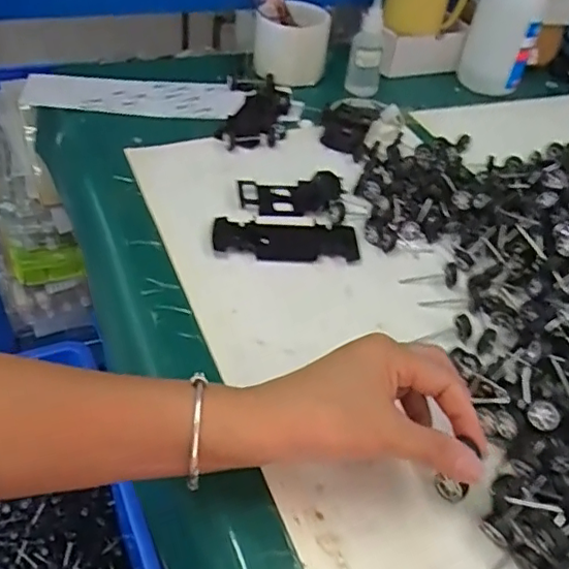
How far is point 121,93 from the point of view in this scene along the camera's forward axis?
67.2 cm

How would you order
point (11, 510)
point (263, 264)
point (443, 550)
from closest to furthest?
point (443, 550)
point (263, 264)
point (11, 510)

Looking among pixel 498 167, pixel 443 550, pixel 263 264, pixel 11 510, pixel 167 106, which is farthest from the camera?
pixel 11 510

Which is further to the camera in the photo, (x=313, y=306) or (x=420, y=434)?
(x=313, y=306)

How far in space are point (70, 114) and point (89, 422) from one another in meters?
0.434

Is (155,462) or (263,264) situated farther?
(263,264)

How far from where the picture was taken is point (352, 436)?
31.0 centimetres

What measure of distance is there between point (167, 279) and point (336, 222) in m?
0.160

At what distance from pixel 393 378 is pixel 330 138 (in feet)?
1.229

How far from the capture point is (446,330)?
457mm

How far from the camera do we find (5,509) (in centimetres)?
96.3

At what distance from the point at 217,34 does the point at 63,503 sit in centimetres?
122.7

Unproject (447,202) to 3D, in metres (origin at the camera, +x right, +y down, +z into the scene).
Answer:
(0.150, -0.075, 0.551)

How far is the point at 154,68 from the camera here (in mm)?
724

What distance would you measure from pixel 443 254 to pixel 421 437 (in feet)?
0.819

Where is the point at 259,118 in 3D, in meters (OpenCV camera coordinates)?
(-0.028, -0.185, 0.668)

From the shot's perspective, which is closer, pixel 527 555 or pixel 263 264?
pixel 527 555

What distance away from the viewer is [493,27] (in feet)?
2.439

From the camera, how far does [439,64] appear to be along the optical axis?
79.5 centimetres

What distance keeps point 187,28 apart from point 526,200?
123.1 centimetres

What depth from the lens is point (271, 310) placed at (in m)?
0.458

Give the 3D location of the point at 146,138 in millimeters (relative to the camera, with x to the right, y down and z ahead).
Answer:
(-141, -149, 614)

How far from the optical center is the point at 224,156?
0.604m
